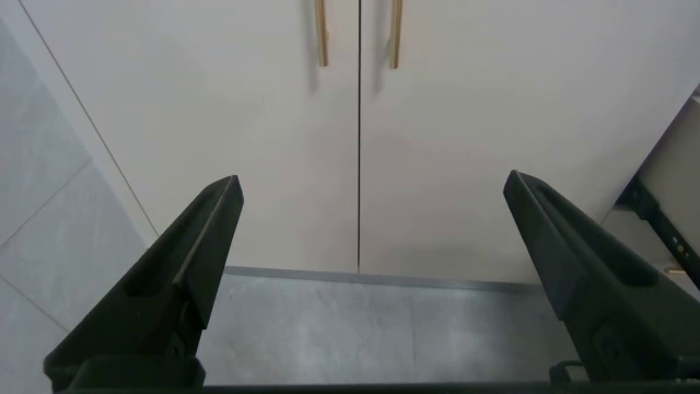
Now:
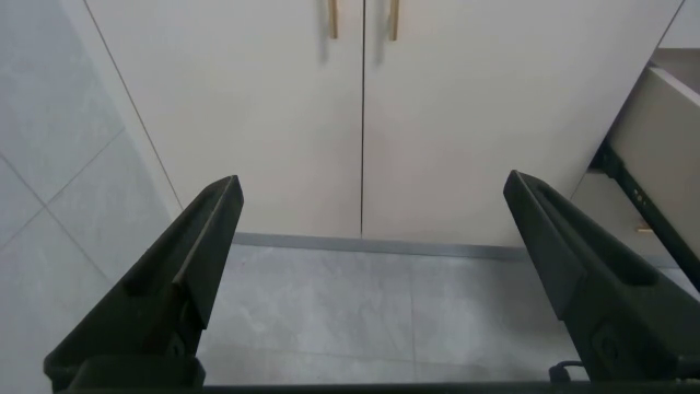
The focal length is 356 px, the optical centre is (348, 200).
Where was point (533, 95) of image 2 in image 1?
[556, 128]
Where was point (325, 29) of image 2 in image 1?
[313, 55]
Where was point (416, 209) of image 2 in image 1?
[419, 245]
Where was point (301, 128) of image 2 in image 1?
[289, 161]
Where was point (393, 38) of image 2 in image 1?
[394, 66]
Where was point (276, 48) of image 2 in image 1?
[256, 75]
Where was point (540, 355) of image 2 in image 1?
out of view
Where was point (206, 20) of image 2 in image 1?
[173, 43]
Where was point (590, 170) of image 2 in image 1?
[617, 206]
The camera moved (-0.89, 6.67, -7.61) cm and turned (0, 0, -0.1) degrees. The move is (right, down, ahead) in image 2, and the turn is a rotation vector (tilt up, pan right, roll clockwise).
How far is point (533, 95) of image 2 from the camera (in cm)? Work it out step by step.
In image 1: (556, 128)
Lens distortion: small
Corrected for the turn = (556, 128) rotated by (0, 0, 0.1) degrees = (556, 128)
Parallax in y = 128 - 95 = 33 px
Pixels from centre = 128 - 200 = -72 px
Depth = (focal length * move down - pixels from centre * move ahead) / parallax = (356 * 6.67 - (-72) * (-7.61)) / 33 = (2374.52 - 547.92) / 33 = 1826.6 / 33 = 55.4 cm
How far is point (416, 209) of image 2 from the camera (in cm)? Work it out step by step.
In image 1: (419, 245)
Lens distortion: small
Corrected for the turn = (419, 245) rotated by (0, 0, 0.1) degrees = (419, 245)
Parallax in y = 245 - 209 = 36 px
Pixels from centre = 245 - 200 = 45 px
Depth = (focal length * move down - pixels from centre * move ahead) / parallax = (356 * 6.67 - 45 * (-7.61)) / 36 = (2374.52 - (-342.45)) / 36 = 2716.97 / 36 = 75.5 cm
